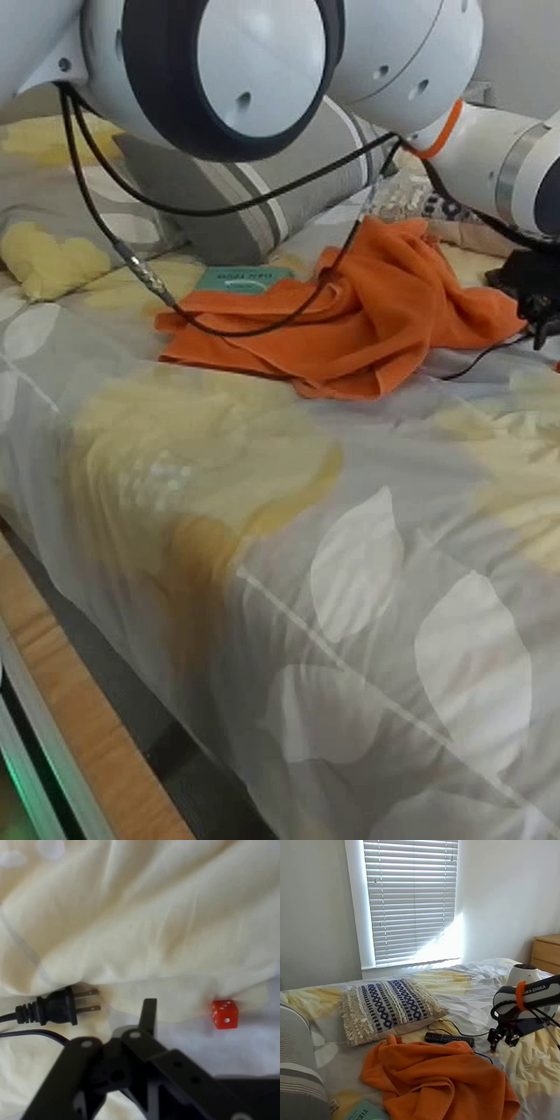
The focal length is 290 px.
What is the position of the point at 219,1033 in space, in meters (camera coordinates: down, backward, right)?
(0.039, -0.203, 0.058)

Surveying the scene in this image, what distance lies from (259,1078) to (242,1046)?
12.2 centimetres

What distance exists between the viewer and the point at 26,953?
6.67 inches

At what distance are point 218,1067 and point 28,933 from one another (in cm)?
16.2

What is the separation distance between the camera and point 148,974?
0.17m

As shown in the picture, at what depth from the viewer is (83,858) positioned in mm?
155

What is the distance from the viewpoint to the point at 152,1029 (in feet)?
0.42

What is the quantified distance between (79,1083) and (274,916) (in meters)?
0.13

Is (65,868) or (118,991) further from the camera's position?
(118,991)

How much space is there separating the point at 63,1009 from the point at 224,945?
0.361 feet

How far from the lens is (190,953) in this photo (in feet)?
0.53

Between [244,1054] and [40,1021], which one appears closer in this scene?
[40,1021]

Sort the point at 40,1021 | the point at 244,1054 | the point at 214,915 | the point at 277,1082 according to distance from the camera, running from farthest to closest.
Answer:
the point at 244,1054 → the point at 40,1021 → the point at 214,915 → the point at 277,1082

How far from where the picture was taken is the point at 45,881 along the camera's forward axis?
0.16 m

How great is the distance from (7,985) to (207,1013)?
0.421ft

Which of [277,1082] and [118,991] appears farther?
[118,991]

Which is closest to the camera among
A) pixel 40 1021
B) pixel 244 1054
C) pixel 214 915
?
pixel 214 915

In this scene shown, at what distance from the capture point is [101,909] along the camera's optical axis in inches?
6.45

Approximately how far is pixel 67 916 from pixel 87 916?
0.036ft

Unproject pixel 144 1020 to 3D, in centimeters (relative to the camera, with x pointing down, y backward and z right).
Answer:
(1.9, -13.4, 0.2)

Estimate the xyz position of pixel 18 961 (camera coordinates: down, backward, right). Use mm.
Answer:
(-11, -170, -69)

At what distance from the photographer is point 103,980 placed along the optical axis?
17.6cm

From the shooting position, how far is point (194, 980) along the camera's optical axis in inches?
7.36
